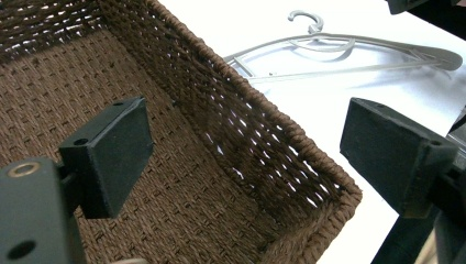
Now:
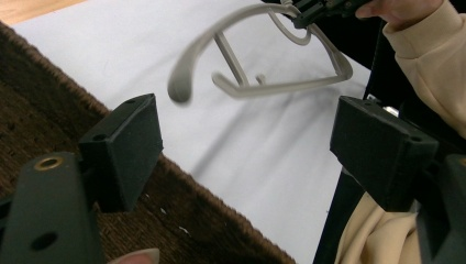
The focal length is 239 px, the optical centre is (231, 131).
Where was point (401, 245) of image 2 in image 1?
out of view
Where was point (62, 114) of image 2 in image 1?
[147, 51]
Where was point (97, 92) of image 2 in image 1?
hidden
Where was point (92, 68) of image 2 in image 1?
hidden
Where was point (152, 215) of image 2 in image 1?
[209, 152]
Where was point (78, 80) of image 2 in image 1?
hidden
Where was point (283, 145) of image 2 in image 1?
hidden
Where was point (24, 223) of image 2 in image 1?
on the gripper
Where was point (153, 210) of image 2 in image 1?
[210, 148]
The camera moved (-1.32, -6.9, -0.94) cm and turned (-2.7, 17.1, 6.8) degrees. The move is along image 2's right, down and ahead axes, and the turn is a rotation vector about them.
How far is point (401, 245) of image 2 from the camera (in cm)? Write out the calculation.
Match in image 1: out of view, so can't triangulate
Estimated depth ~ 34.2 cm
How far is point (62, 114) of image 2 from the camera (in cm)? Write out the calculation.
Match in image 1: (147, 51)
Lens distortion: small
With the camera's turn undone = (147, 51) rotated by (2.7, -17.1, -6.8) degrees = (39, 40)
Parallax in y = 40 - 114 = -74 px
Pixels from centre = 40 - 131 = -91 px
Depth = (focal length * move down - pixels from centre * move ahead) / parallax = (239 * (-6.9) - (-91) * (-0.94)) / (-74) = (-1649.1 - 85.54) / (-74) = -1734.64 / (-74) = 23.4 cm
